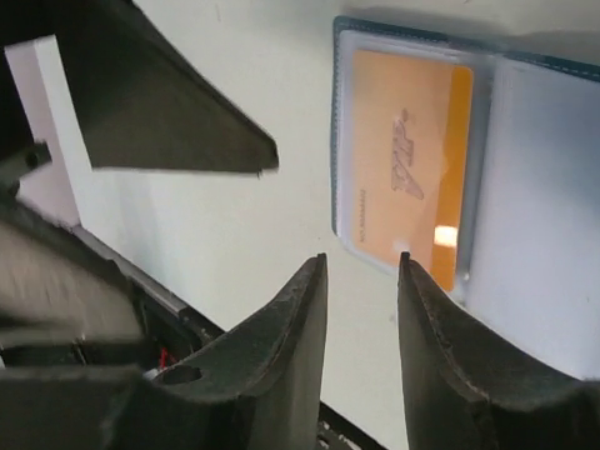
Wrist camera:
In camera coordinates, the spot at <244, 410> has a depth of 2 inches.
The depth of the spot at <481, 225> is 7 inches.
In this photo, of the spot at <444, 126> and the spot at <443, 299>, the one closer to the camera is the spot at <443, 299>.
